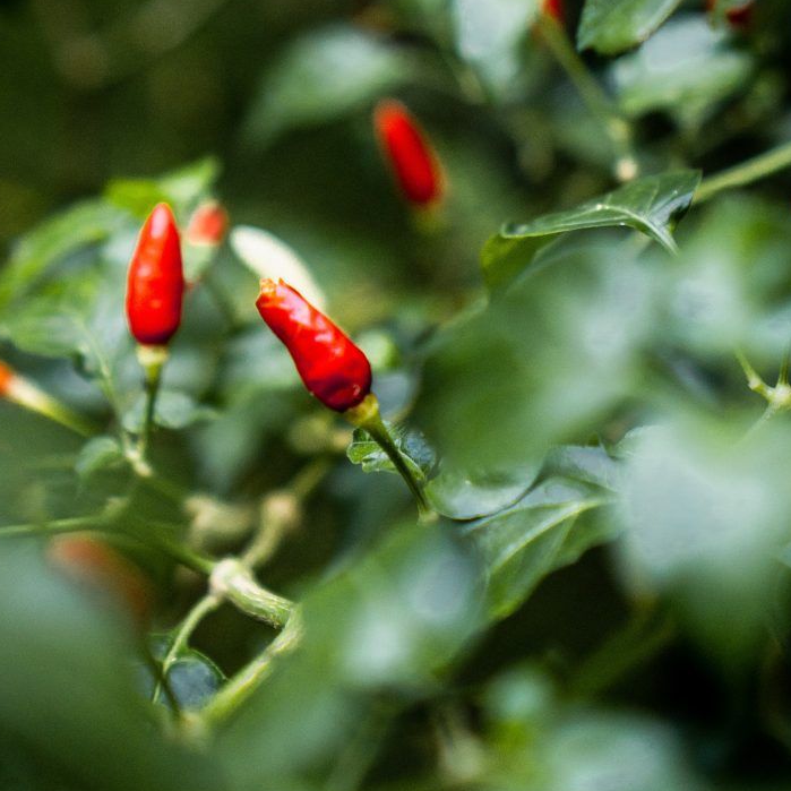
The distance between the lens and the red chili pepper located at (155, 281) is 24.9 centimeters.
The 3D distance between the red chili pepper located at (155, 281) and the surface at (400, 605) comes to 7.4 centimeters.
The depth of the plant stem located at (591, 96) is 28.8 centimeters.
distance from the plant stem located at (591, 96) to the curved stem located at (759, 166) is roughly 3.4 centimeters
Looking at the surface at (135, 200) and the surface at (363, 585), what sits nearer the lens is the surface at (363, 585).
The distance of the surface at (363, 585) from the surface at (118, 480) is about 7.5 centimeters.
In this image, the depth of the surface at (118, 480) is roughly 26.6 centimeters.
